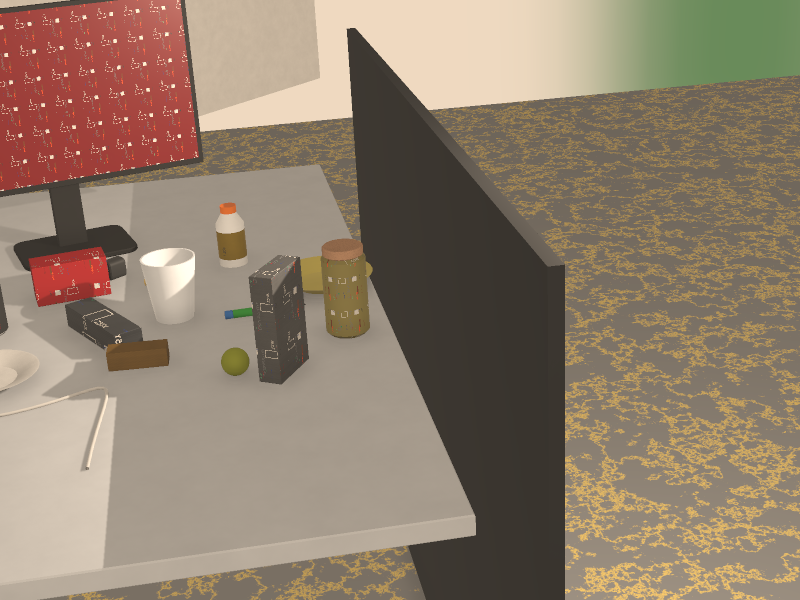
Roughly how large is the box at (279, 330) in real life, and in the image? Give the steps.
Real span ≈ 18.3 cm
Endpoints: (273, 258), (284, 381)
Apparent span = sqrt((284 - 273)^2 + (381 - 258)^2) = 123 px
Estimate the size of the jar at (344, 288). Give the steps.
Real span ≈ 15.9 cm
Endpoints: (341, 239), (348, 338)
Apparent span = sqrt((348 - 341)^2 + (338 - 239)^2) = 99 px
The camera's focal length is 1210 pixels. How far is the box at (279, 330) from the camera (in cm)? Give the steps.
Distance from the camera = focal length * real span / apparent span = 1210 * 18.3 / 123 = 180.0 cm
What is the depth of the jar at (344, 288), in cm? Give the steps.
Distance from the camera = focal length * real span / apparent span = 1210 * 15.9 / 99 = 194.3 cm
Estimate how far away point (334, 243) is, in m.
1.920
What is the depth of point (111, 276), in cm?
222.9
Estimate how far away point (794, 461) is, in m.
3.030
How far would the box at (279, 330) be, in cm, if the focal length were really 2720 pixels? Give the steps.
Distance from the camera = focal length * real span / apparent span = 2720 * 18.3 / 123 = 404.7 cm
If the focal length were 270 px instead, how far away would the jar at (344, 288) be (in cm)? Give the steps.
Distance from the camera = focal length * real span / apparent span = 270 * 15.9 / 99 = 43.4 cm
